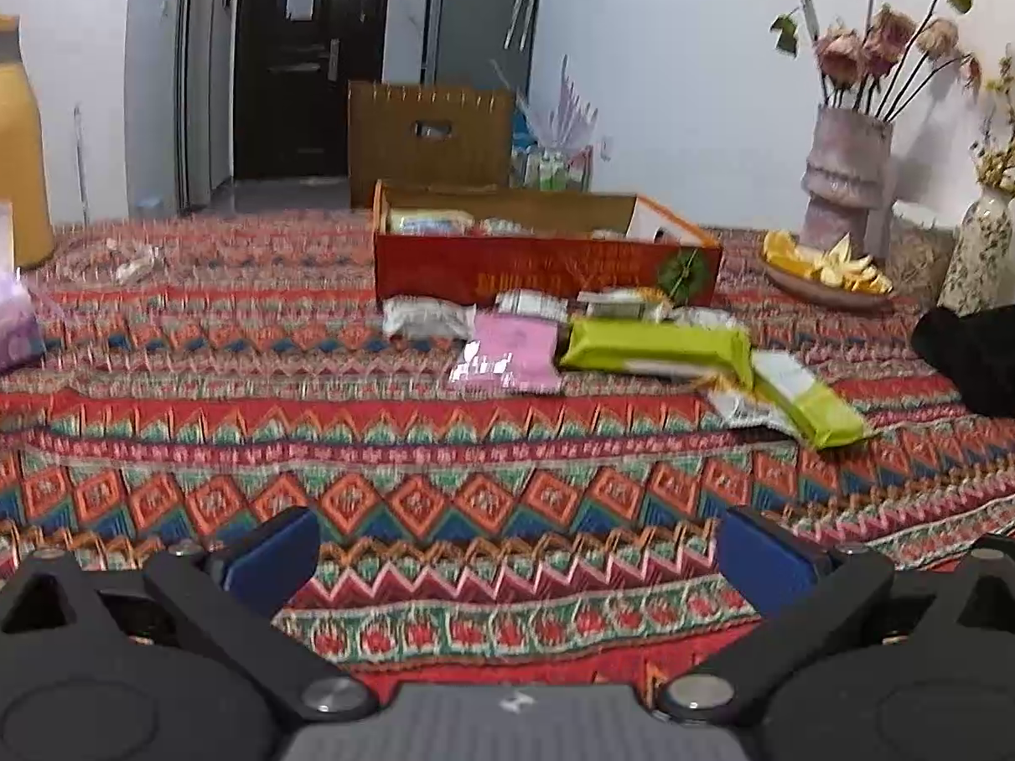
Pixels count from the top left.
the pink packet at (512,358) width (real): 6.4 cm.
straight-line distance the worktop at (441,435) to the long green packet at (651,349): 17.1 cm.
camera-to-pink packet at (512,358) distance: 44.0 cm.
